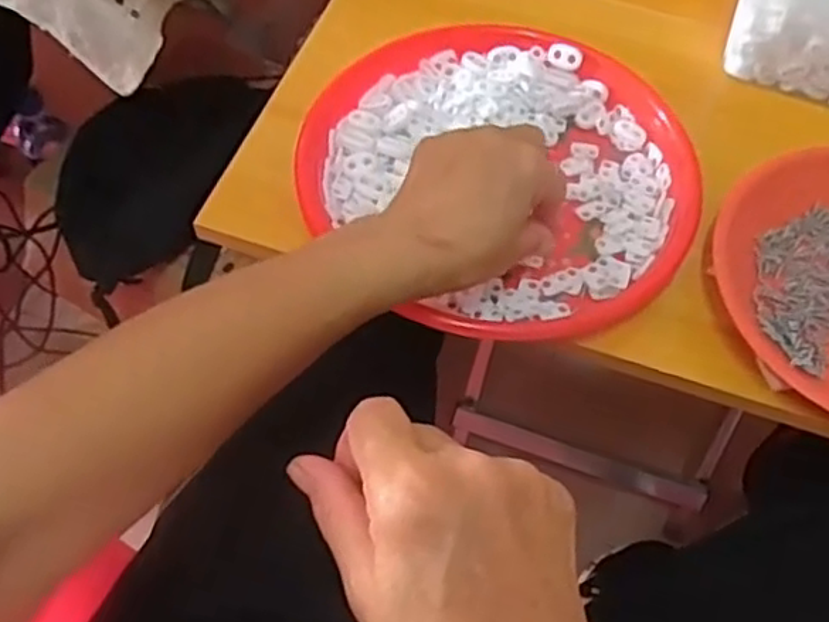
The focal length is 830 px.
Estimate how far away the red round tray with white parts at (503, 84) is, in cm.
51.2
